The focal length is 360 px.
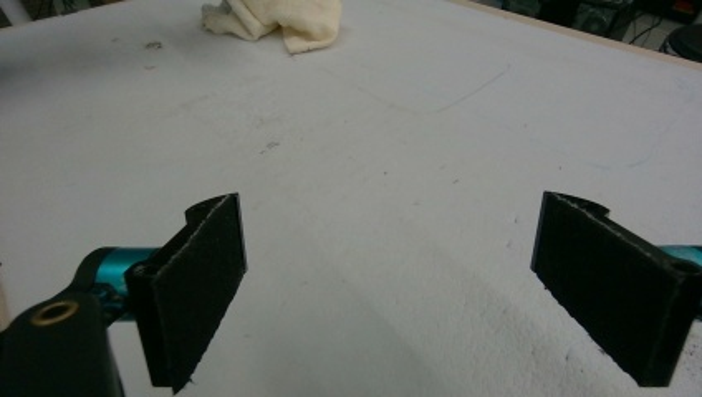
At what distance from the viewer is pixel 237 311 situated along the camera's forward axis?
0.164 metres

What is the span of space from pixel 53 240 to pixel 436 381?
0.690 ft

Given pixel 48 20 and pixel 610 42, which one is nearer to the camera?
pixel 610 42

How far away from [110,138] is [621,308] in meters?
0.308

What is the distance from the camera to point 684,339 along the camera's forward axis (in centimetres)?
6.3

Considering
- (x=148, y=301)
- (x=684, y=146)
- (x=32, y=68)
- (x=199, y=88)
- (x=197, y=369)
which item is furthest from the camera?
(x=32, y=68)

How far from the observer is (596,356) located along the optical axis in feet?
0.481

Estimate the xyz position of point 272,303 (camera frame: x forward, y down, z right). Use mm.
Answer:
(167, 49, -36)

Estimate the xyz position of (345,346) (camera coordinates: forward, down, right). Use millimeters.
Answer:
(152, 63, -2)

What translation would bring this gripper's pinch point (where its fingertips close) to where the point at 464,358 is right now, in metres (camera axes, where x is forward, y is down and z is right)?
(0.035, 0.059, 0.038)

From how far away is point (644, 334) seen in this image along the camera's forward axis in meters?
0.066

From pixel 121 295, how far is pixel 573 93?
34.1 cm

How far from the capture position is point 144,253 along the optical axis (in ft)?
0.244

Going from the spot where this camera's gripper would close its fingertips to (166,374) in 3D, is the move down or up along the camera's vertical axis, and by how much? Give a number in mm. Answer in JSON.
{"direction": "down", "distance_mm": 26}

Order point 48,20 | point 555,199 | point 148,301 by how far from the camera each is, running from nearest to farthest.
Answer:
1. point 148,301
2. point 555,199
3. point 48,20

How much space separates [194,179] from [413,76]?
0.673ft

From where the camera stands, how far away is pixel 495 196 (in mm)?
214

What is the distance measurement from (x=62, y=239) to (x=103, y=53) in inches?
10.33

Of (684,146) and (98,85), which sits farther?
(98,85)

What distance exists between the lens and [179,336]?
0.068m

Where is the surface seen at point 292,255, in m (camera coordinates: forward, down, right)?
(0.186, 0.030, -0.030)

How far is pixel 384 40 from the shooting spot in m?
0.380

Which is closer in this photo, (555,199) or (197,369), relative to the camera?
(555,199)

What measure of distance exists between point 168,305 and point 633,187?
10.13 inches

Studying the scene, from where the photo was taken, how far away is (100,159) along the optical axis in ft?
0.806

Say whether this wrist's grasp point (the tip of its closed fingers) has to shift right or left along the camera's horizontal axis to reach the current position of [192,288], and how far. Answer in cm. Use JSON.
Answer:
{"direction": "left", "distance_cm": 4.1}

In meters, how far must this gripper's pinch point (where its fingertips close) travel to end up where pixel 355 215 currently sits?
0.092
